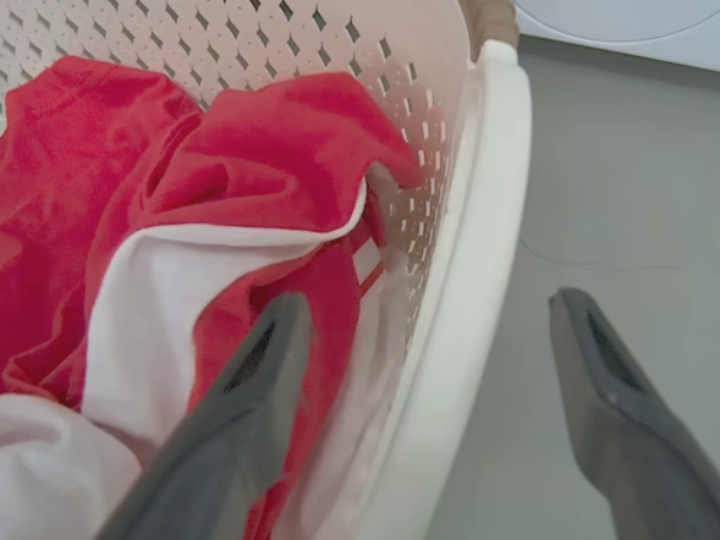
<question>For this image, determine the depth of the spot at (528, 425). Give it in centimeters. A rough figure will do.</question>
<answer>Somewhere near 26 cm.</answer>
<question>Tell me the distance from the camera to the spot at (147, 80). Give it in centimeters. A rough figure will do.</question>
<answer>The camera is 25 cm from the spot at (147, 80).</answer>
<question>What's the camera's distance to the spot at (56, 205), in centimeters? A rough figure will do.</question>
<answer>Roughly 24 cm from the viewpoint.</answer>
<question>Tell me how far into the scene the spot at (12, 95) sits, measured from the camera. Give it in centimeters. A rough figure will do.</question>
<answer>It's about 27 cm away.</answer>
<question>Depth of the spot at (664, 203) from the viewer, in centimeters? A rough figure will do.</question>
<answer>The camera is 30 cm from the spot at (664, 203).</answer>
